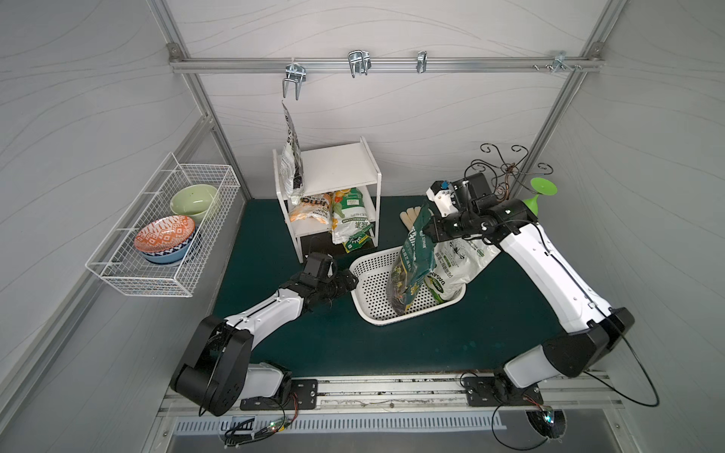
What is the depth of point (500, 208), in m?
0.514
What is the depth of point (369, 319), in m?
0.799
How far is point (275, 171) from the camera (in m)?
0.787
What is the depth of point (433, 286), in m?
0.893
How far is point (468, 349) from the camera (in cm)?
82.7
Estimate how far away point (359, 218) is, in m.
0.893
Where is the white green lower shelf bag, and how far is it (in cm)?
(350, 217), 88.9 cm
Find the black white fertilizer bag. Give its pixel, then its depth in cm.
(292, 177), 68.8 cm
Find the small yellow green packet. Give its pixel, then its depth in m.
(352, 244), 1.025 m
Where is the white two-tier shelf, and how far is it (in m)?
(341, 167), 0.888 m
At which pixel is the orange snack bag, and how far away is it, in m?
(319, 207), 0.861 m
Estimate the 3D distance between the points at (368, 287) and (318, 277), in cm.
29.5
